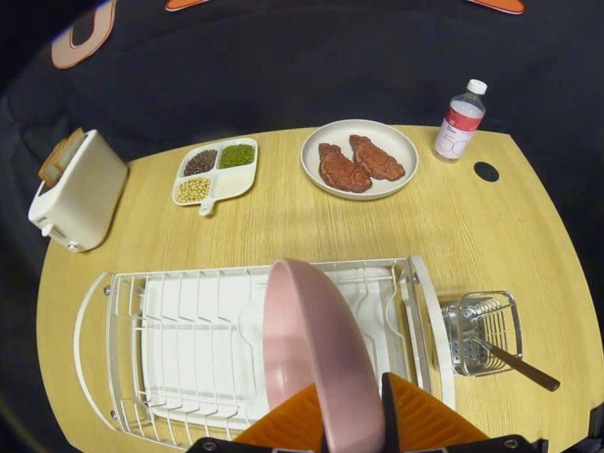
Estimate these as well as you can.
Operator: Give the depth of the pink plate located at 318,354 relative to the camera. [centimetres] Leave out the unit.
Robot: 8.7
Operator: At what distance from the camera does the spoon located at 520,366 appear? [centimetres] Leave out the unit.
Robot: 17.4
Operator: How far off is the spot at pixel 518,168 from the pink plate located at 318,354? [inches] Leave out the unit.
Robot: 23.3
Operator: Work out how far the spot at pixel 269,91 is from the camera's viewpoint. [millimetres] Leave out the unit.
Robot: 528
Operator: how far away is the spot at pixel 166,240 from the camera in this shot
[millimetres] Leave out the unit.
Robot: 430
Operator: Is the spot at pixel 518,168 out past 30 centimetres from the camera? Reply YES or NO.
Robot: YES
